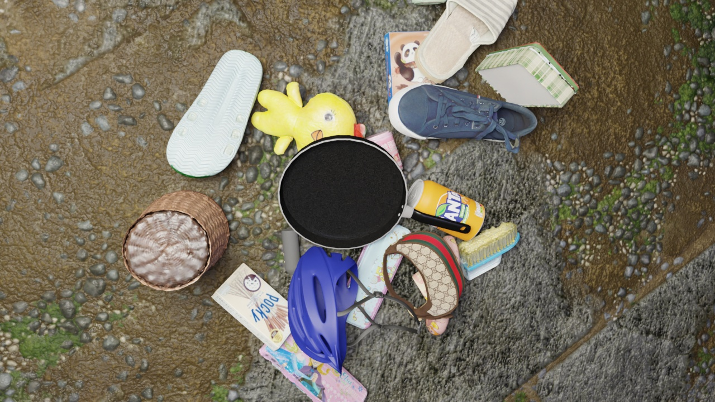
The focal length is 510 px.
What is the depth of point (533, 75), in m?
0.901
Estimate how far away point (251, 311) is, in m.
0.906
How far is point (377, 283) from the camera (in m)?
0.971
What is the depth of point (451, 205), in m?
0.946
